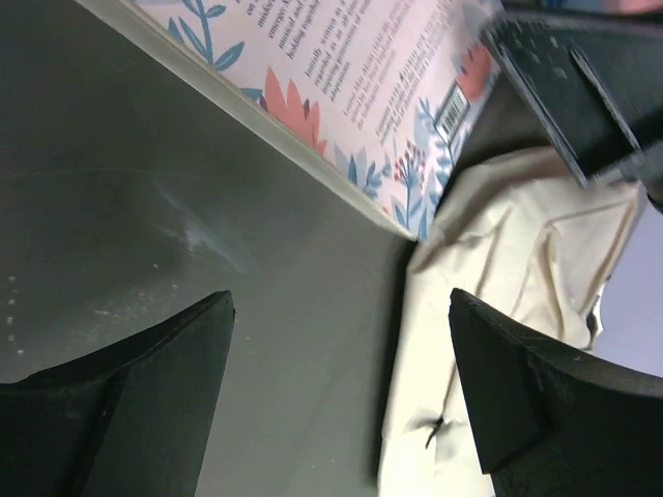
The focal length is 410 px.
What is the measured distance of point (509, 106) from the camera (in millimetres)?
282

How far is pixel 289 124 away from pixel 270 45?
2.5 centimetres

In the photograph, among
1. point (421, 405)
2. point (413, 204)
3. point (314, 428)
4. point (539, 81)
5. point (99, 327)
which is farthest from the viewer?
point (421, 405)

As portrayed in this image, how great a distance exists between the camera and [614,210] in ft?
1.08

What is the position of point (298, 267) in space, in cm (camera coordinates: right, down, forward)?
(-1.9, 0.9, 20.1)

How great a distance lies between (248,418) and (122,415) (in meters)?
0.15

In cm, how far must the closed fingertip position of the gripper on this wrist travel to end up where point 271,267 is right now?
5.2

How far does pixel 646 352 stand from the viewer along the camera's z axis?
783 millimetres

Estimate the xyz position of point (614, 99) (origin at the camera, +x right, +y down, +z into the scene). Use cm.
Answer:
(11.4, -6.1, 16.4)

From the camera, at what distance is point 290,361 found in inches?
8.67

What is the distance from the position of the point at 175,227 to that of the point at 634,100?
0.618ft

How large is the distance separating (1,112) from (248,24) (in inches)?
2.78

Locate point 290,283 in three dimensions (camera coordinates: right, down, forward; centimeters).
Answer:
(-2.3, 1.7, 20.1)

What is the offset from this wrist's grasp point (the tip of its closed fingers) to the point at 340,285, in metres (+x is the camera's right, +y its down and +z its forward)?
(0.001, 0.001, 0.078)

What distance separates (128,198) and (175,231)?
0.02 metres

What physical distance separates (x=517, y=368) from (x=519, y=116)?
0.26 meters

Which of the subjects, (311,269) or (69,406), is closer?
(69,406)

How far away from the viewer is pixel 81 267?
13.3 centimetres

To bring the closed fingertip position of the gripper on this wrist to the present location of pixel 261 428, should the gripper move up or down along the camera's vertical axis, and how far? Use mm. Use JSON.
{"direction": "down", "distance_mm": 80}

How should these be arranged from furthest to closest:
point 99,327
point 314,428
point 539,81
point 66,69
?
point 314,428 > point 539,81 > point 99,327 > point 66,69

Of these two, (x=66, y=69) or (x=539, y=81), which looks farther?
(x=539, y=81)

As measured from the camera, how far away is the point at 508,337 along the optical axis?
0.320ft

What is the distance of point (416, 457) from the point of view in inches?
12.79

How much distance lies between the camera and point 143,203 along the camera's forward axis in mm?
140

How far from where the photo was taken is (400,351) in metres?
0.27

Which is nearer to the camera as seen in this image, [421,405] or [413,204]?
[413,204]

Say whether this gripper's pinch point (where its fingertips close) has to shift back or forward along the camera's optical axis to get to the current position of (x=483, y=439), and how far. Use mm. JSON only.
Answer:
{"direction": "back", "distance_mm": 37}
